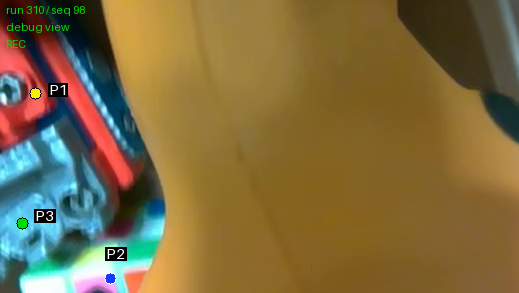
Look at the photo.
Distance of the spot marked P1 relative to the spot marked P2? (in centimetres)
About 6.9 cm
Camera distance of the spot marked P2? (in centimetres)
About 15.4 cm
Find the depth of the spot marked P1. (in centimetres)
About 15.3 cm
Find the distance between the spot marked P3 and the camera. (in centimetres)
About 15.1 cm
